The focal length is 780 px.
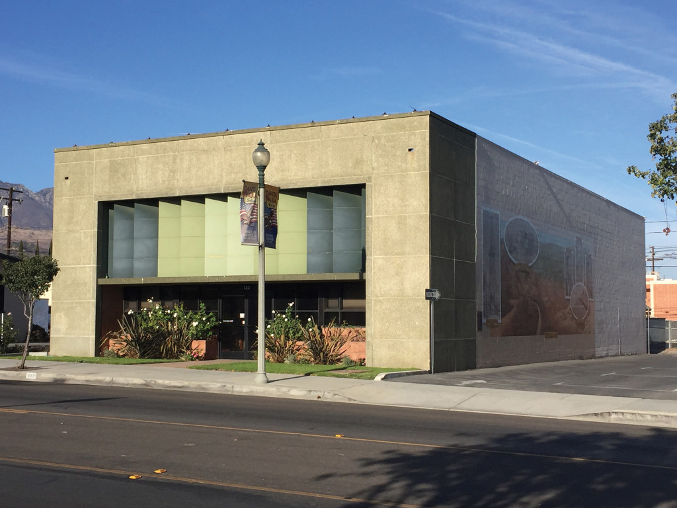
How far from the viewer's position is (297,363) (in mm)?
25312

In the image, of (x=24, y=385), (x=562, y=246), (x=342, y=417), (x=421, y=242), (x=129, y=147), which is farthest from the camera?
(x=562, y=246)

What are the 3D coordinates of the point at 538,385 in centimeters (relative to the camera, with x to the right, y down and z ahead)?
(526, 347, 2058)

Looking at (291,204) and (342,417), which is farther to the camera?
(291,204)

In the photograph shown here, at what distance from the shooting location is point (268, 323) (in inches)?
1069

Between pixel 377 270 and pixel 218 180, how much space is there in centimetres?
673

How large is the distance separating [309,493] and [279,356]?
57.7 ft

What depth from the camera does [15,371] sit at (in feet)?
73.8

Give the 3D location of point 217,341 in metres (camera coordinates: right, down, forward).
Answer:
(-4.41, 3.18, 28.44)

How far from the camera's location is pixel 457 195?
25953 millimetres

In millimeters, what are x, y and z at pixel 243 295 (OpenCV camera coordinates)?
(-3429, 1493, 28297)

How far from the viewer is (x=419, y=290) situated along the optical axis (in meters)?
24.1

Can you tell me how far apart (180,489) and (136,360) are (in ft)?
61.1

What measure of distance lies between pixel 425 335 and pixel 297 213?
638cm

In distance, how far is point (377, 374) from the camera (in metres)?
21.7

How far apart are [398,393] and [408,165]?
8.71m

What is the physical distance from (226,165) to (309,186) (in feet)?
10.7

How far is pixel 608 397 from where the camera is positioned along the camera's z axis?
17.5 metres

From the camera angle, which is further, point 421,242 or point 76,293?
point 76,293

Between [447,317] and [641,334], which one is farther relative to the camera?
[641,334]

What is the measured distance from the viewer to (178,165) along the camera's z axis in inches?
1096

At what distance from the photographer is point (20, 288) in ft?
76.0

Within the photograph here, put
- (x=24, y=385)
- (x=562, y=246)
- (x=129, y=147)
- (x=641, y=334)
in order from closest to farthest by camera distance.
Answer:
1. (x=24, y=385)
2. (x=129, y=147)
3. (x=562, y=246)
4. (x=641, y=334)
